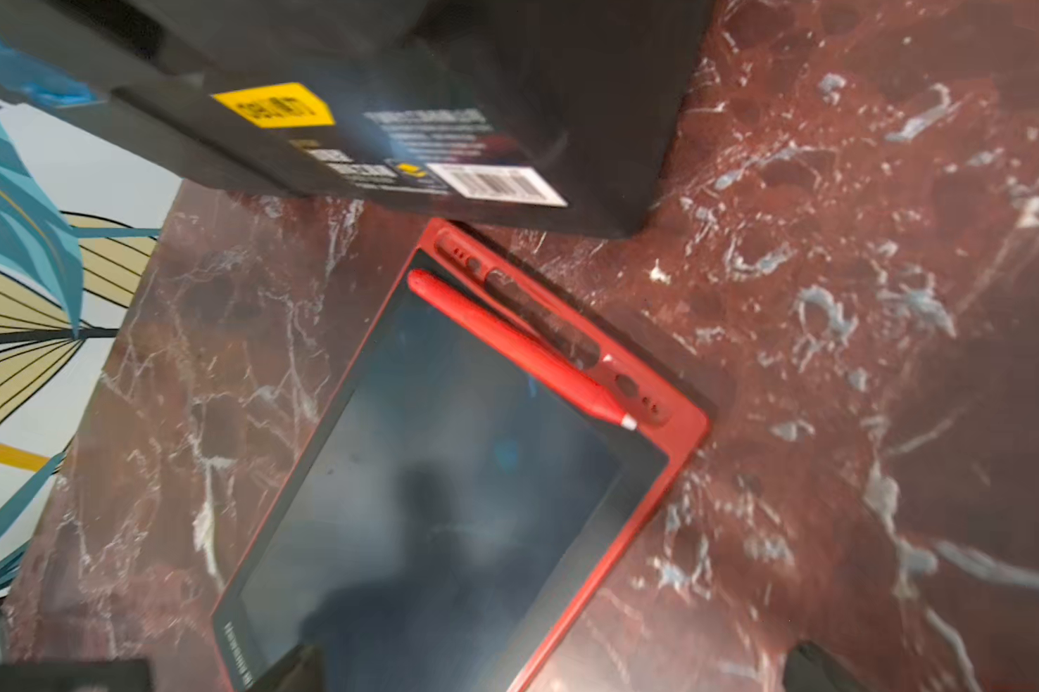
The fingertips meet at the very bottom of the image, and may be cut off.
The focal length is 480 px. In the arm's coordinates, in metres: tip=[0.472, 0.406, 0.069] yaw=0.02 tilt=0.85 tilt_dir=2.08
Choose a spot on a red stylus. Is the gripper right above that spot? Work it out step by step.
Red stylus: pixel (522, 346)
Going straight down, the gripper lands at: (633, 626)
Offset right in the picture ~ -0.033 m
Offset up in the picture ~ 0.082 m
Picture right, in the arm's axes = (cos(yaw), sin(yaw)) = (cos(0.02), sin(0.02)) = (1.000, 0.020)
Picture up, in the arm's axes = (-sin(yaw), cos(yaw)) = (-0.020, 1.000)
Move = offset right * picture right + offset up * picture up = -0.033 * (1.000, 0.020) + 0.082 * (-0.020, 1.000) = (-0.035, 0.081) m
New position = tip + move = (0.472, 0.406) + (-0.035, 0.081) = (0.437, 0.487) m
Length of the move = sqrt((-0.035)**2 + 0.081**2) = 0.088 m
Lined up (within 0.02 m)? 0.088 >= 0.02, so no
